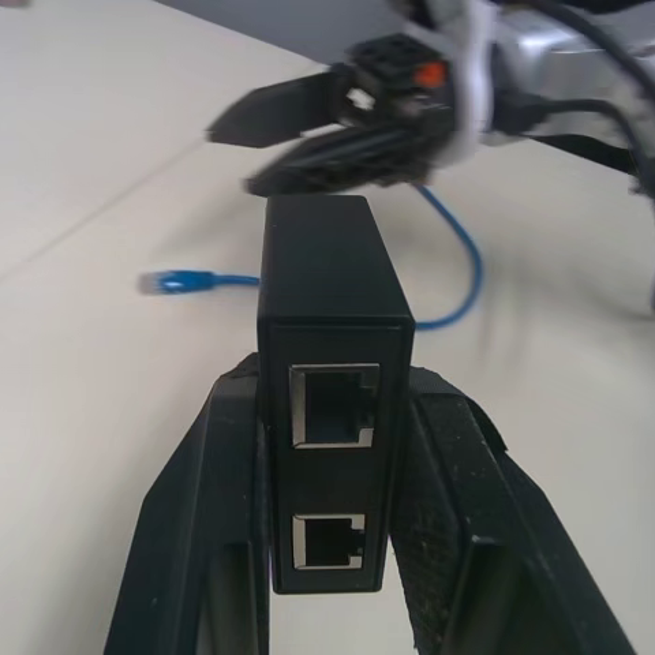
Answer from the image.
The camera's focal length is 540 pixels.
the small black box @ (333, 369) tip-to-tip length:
72 mm
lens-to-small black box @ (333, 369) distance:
72 mm
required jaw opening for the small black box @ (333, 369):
20 mm
